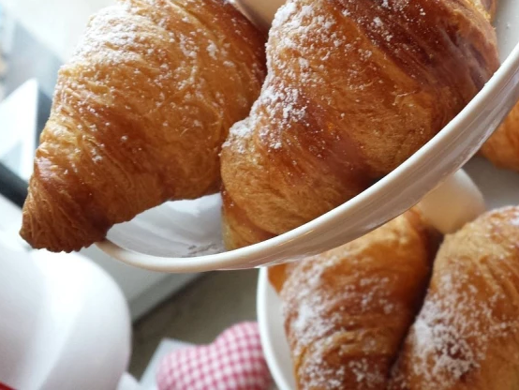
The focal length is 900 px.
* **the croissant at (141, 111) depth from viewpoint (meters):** 0.334
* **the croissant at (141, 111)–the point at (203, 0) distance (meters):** 0.056
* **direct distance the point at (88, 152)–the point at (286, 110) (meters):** 0.075
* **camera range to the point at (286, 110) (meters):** 0.322
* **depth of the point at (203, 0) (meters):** 0.362
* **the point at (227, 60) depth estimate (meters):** 0.351
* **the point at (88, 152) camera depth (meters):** 0.330
